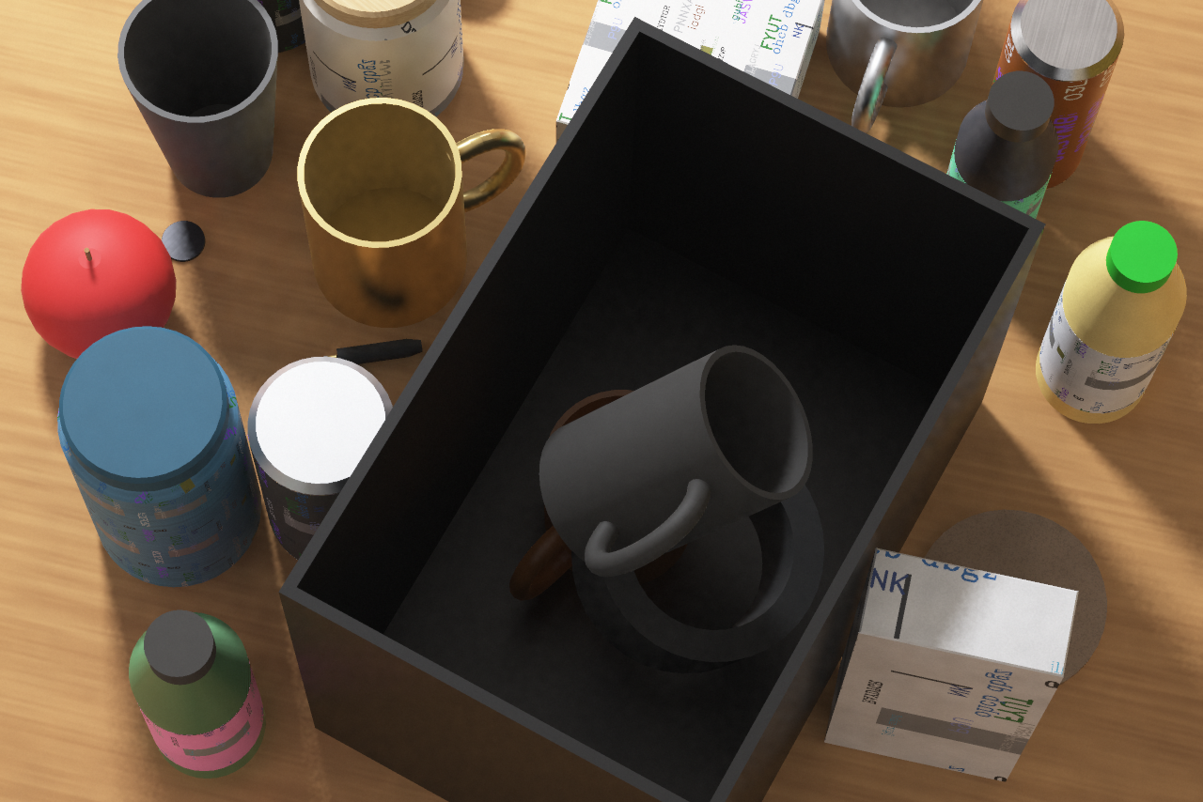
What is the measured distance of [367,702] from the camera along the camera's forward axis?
143.2 cm

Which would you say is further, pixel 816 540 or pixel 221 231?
pixel 221 231

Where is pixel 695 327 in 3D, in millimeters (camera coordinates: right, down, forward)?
(46, -36, 1610)

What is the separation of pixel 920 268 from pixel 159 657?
0.384 m

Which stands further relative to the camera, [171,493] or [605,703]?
[605,703]

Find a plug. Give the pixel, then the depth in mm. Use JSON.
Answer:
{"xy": [380, 351], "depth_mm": 1597}

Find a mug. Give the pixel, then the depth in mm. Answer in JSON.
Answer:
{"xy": [393, 196], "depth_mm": 1630}

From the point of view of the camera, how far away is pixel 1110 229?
5.362 feet

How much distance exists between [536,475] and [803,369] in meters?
0.141

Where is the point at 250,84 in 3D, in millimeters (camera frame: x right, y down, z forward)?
(-173, -157, 1617)

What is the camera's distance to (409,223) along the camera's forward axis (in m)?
1.625

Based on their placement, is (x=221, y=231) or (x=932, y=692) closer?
(x=932, y=692)

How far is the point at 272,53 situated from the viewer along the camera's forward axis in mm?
1537

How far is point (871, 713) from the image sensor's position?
4.844 feet

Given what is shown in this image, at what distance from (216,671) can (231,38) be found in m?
0.334

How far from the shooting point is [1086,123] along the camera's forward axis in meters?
1.576

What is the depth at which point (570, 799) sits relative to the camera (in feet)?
4.558

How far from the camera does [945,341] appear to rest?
1.545m

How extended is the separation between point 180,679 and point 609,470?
0.691 ft
